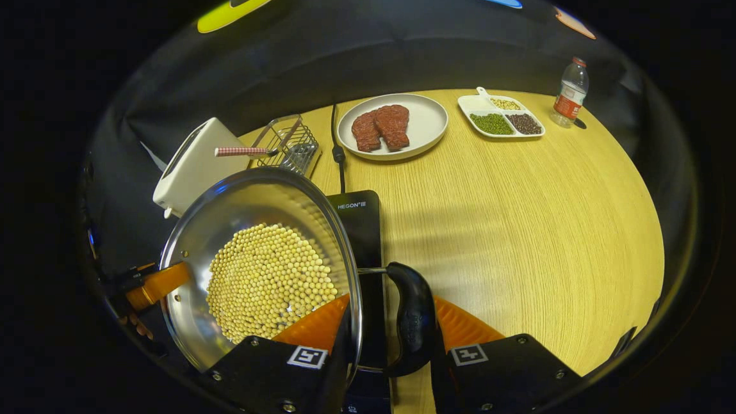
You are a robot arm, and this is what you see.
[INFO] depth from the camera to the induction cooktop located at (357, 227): 22.4 centimeters
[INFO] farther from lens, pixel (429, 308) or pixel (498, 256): Pixel (498, 256)
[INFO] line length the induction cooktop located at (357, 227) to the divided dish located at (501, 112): 37.5 centimeters
